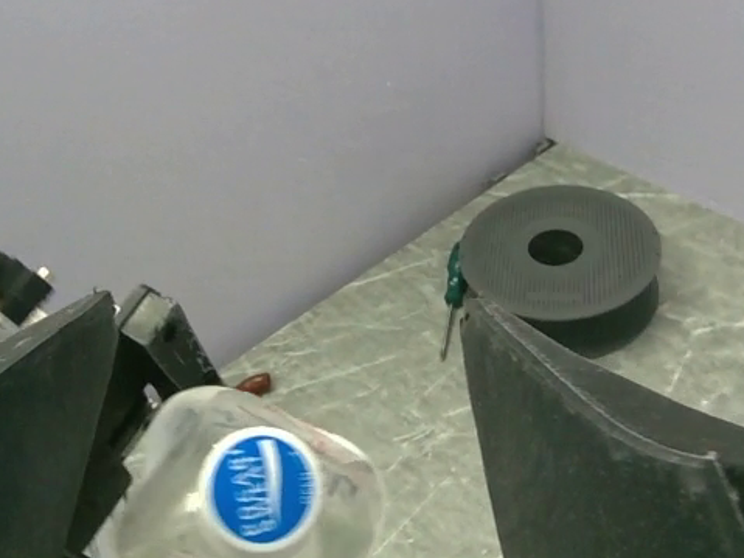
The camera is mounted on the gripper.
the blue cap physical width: 2.9 cm
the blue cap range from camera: 16.4 cm
